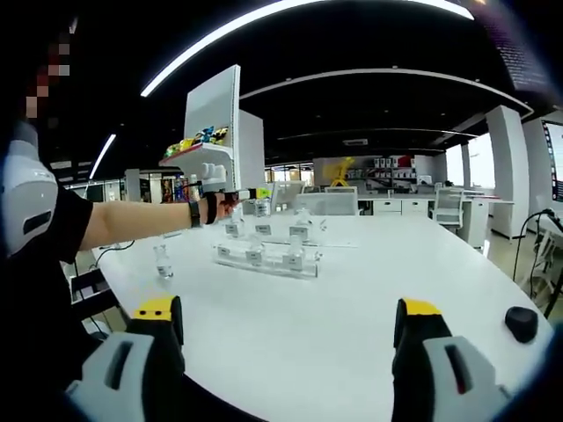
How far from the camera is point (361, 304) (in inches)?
11.80

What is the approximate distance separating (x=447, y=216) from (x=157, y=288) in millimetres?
2837

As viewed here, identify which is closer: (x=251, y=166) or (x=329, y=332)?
(x=329, y=332)

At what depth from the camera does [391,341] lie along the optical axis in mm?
190

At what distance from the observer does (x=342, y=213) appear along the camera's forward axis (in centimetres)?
129.5

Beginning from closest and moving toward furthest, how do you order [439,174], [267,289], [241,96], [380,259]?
[267,289] → [380,259] → [241,96] → [439,174]

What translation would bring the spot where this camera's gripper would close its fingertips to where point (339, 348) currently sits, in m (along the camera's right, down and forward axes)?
(0.061, 0.136, 0.074)

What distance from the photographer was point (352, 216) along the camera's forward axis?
1207 millimetres

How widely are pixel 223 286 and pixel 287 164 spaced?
5536 mm

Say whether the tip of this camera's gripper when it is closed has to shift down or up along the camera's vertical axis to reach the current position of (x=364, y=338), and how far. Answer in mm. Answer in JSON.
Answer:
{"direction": "down", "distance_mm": 133}

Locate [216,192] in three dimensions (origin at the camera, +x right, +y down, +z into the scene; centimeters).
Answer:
(-17.9, -4.8, 43.8)

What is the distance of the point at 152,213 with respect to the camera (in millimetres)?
319

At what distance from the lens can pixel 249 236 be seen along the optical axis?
53.5 centimetres

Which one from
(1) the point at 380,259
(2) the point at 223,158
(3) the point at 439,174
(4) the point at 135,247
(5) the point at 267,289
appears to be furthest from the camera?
(3) the point at 439,174

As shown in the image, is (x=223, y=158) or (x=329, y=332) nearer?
(x=329, y=332)

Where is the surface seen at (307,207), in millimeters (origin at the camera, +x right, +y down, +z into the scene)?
(141, -39, 1392)

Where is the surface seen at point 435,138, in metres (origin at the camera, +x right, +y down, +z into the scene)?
(4.574, -2.311, 4.116)

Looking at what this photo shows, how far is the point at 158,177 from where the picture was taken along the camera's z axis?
5790 mm

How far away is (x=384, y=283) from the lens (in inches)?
14.02

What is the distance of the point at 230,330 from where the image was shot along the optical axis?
250 mm

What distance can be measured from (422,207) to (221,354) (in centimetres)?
260.4

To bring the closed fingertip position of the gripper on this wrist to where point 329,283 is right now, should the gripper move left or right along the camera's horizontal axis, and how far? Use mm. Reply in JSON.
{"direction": "right", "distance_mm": 82}

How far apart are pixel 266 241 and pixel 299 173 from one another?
5.36 m

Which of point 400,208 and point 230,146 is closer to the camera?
point 230,146

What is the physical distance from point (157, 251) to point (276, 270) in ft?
1.09

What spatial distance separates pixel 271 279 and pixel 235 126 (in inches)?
49.49

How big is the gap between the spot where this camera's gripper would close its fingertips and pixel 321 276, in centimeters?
33.1
